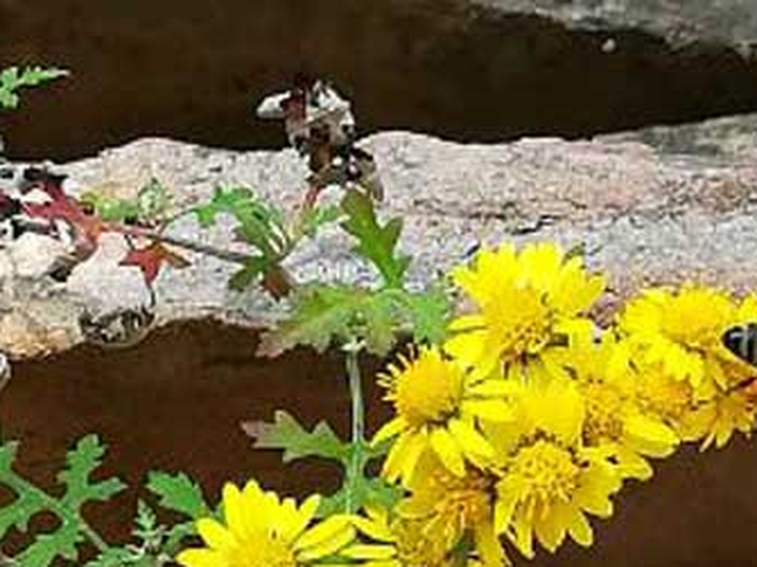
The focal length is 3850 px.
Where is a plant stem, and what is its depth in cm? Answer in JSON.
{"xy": [353, 423], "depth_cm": 46.7}
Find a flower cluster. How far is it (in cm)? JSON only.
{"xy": [441, 509], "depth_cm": 43.5}
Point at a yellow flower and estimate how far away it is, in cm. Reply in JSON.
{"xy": [272, 563], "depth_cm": 43.6}
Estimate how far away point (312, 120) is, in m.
0.465
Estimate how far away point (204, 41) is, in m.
0.615
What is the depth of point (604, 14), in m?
0.599
